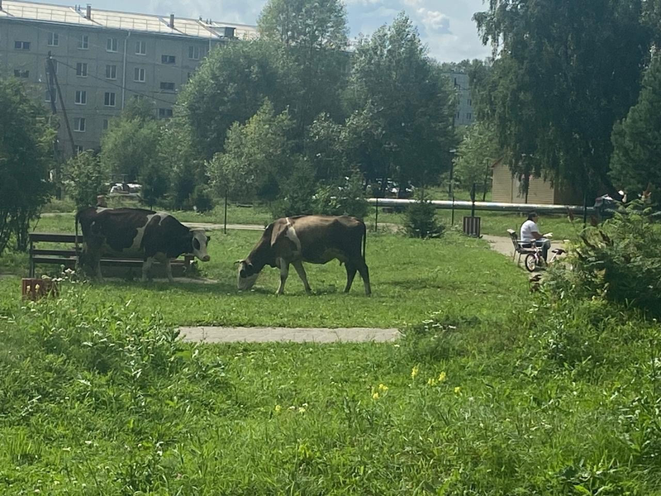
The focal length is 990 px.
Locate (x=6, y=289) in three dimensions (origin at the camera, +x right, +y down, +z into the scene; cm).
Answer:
(-594, 76, 1805)

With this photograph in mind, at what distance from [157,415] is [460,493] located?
312 centimetres

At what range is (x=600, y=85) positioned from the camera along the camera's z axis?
47594 mm

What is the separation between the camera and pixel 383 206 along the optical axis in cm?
5775

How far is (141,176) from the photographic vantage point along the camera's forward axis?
62.4 meters

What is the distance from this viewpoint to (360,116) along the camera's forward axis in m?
68.0

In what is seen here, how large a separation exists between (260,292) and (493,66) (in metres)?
32.2

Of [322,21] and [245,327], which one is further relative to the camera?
[322,21]

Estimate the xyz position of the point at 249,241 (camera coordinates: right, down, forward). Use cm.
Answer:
(-285, -22, 3484)

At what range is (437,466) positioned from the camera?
600 cm

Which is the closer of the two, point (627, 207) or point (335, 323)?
point (627, 207)

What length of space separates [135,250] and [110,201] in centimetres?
2846

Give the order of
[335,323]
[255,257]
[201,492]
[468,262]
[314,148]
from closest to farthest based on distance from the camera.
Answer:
[201,492] < [335,323] < [255,257] < [468,262] < [314,148]

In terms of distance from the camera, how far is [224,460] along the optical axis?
20.4ft

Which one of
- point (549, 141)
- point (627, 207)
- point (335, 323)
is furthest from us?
point (549, 141)

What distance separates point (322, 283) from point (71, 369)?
556 inches

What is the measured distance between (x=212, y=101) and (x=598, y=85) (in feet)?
98.7

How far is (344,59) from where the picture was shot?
239ft

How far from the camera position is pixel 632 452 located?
6.05 metres

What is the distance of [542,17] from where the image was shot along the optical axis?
47.1 meters

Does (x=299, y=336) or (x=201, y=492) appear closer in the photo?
(x=201, y=492)

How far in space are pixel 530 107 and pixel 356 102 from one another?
2537cm

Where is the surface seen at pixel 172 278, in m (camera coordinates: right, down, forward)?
(-3.62, 0.69, 22.52)
